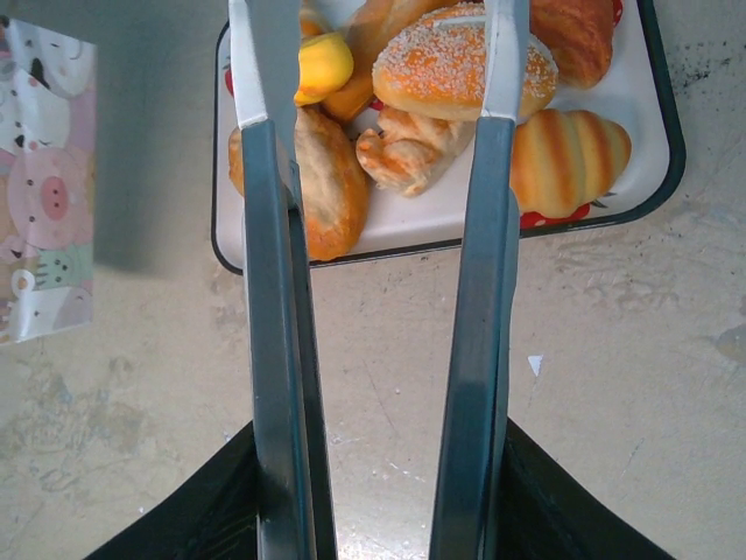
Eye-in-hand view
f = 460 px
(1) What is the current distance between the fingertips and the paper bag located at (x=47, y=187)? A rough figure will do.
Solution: 33 centimeters.
